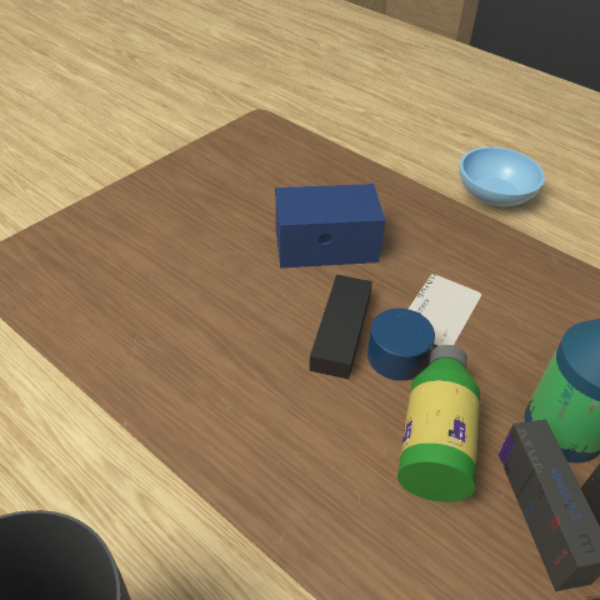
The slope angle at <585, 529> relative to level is 0°.
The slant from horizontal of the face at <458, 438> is 20°.
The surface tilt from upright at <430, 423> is 66°.
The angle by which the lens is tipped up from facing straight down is 44°.
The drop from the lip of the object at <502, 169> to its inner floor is 1 inch.
